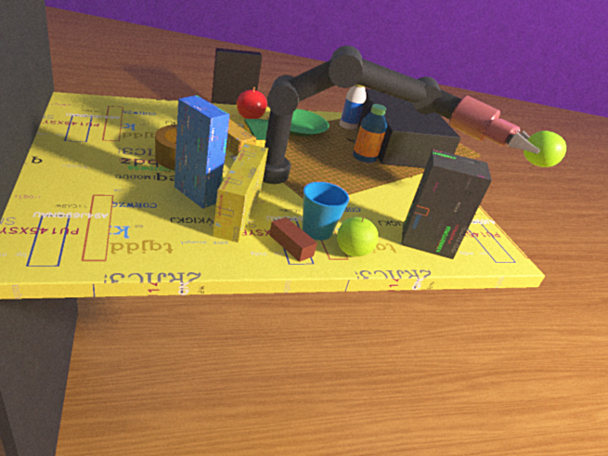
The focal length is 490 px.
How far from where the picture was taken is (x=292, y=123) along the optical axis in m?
1.217

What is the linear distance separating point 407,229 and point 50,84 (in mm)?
864

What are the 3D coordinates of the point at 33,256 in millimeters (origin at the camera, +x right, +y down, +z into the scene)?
(-388, 41, 676)

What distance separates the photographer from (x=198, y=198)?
0.852 metres

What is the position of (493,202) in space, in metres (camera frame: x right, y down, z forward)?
(1.032, -0.137, 2.755)

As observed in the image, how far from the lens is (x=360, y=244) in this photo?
0.790 m

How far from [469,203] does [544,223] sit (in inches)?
83.10

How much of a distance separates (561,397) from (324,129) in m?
1.250

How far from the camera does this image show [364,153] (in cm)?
111.4

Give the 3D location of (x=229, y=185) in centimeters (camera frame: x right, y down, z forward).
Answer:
(-11.7, -6.7, 75.9)

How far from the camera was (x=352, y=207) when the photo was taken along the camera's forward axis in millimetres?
956

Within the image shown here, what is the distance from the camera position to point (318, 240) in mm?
846

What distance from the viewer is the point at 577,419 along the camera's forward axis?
1.636 m

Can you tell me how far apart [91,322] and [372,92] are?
1117mm

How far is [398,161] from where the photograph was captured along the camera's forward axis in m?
1.134

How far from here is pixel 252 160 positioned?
0.839m

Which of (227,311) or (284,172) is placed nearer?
(284,172)

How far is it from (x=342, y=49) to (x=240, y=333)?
1.061m

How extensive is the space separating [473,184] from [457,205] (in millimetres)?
45
